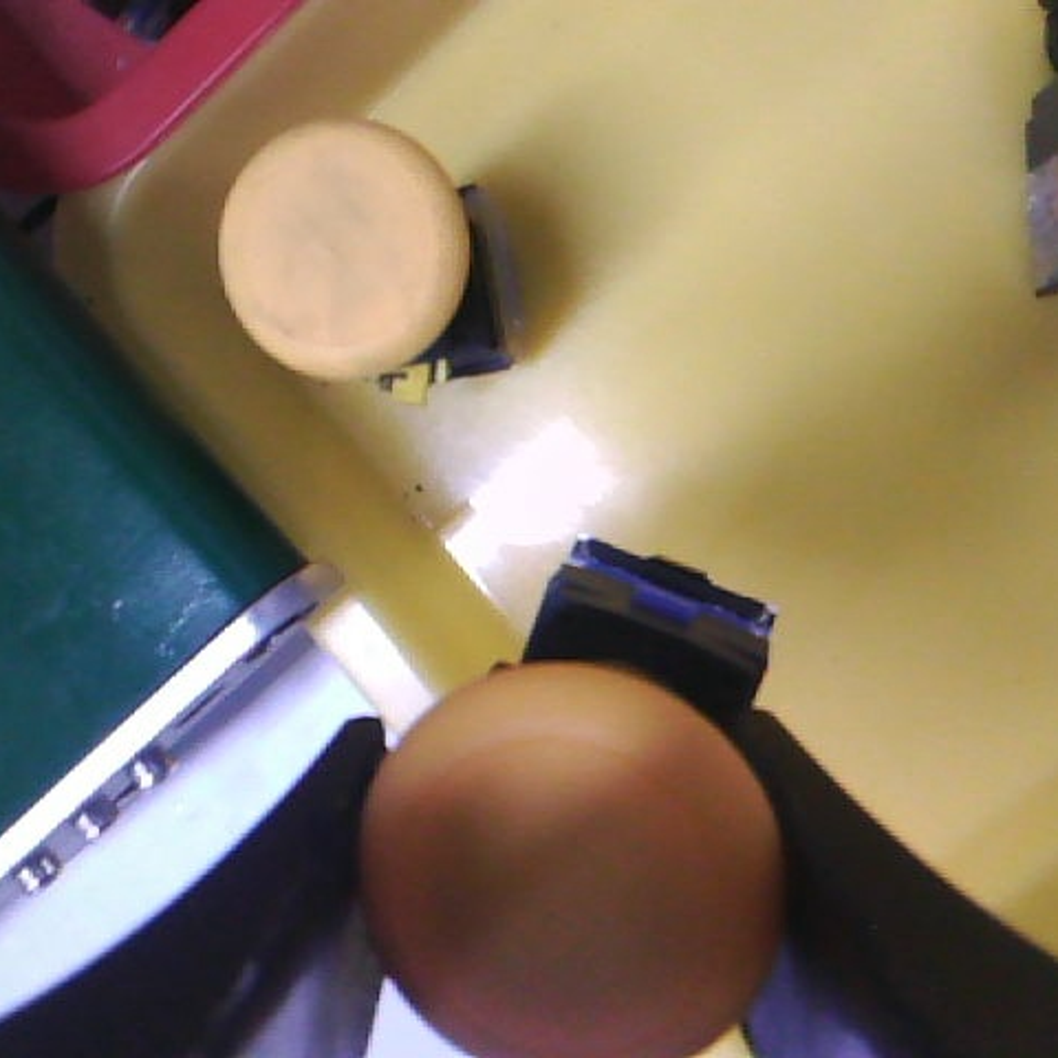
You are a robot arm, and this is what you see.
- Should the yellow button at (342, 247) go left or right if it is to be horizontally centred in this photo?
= right
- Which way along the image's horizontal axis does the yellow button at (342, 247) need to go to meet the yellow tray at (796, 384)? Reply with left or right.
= right
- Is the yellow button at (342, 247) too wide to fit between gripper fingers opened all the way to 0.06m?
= no
